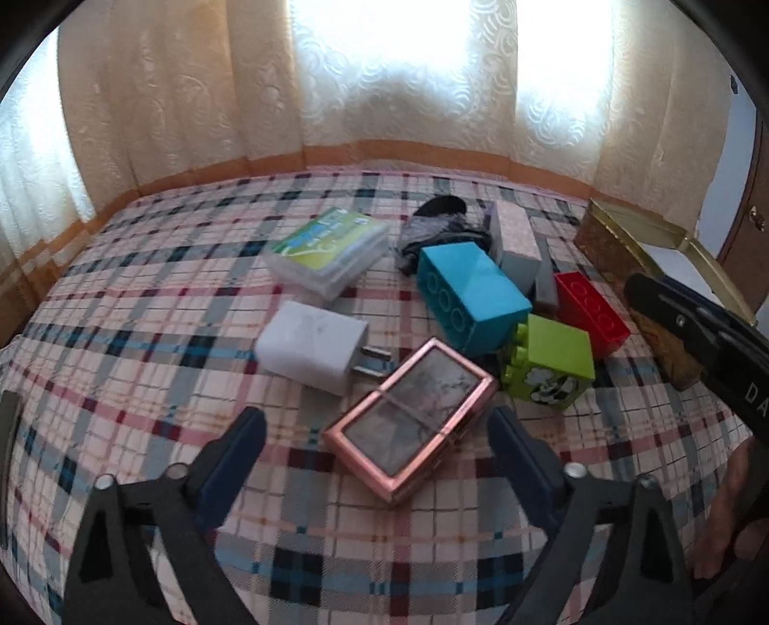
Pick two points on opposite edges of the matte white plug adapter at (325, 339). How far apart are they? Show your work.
Physical span ≈ 3.9 cm
Endpoints: (311, 386), (335, 312)
Span in pixels = sqrt((335 - 311)^2 + (386 - 312)^2) = 78 px
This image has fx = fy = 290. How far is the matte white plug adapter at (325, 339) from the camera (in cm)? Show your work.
Distance from the camera = focal length * physical span / span in pixels = 290 * 3.9 / 78 = 14.5 cm
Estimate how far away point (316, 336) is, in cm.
13.8
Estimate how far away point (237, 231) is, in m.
0.248
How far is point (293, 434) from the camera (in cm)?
12.7
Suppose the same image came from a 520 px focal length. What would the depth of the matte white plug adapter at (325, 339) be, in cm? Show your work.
Distance from the camera = focal length * physical span / span in pixels = 520 * 3.9 / 78 = 26.0 cm
